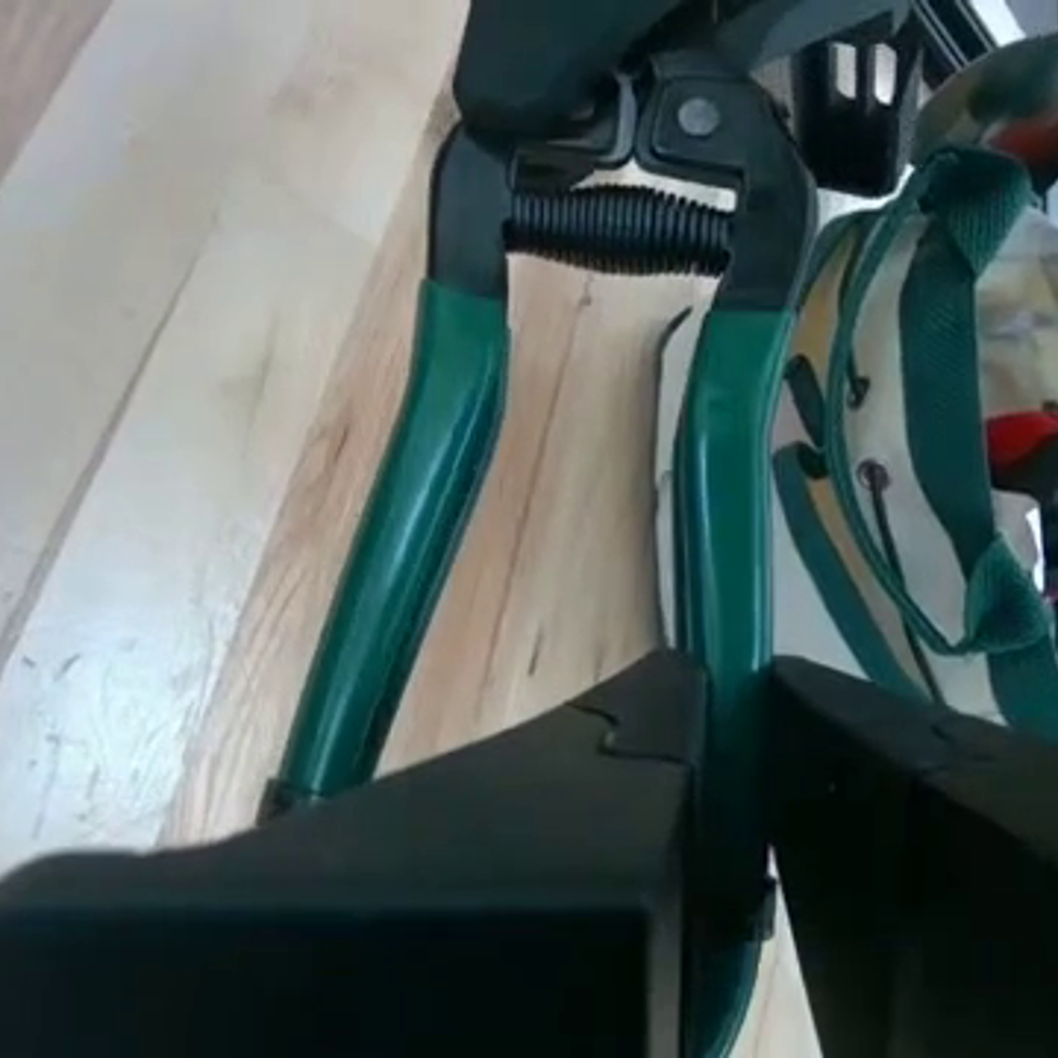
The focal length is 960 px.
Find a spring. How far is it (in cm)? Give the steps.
Pixel: (603, 230)
Opposite edges: (513, 219), (727, 240)
Apparent size = √((727 − 513)² + (240 − 219)²) = 215 px
Actual size ≈ 2.3 cm
Distance from the camera = focal length × actual size ÷ apparent size = 960 × 2.3 ÷ 215 = 10.3 cm
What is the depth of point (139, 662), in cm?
22.4
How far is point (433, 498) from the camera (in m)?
0.103
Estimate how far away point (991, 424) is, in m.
0.298
